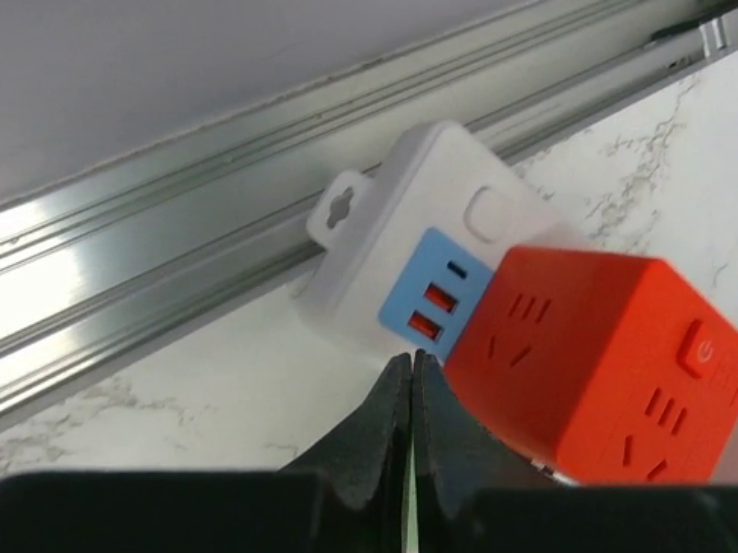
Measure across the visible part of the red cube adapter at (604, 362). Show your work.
Physical size ≈ 7.8 cm
Endpoints: (481, 301), (732, 426)
Size in pixels = √((732 − 481)² + (426 − 301)²) = 280 px
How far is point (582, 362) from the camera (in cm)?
14.4
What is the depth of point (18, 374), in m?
0.17
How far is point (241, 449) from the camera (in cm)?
19.1
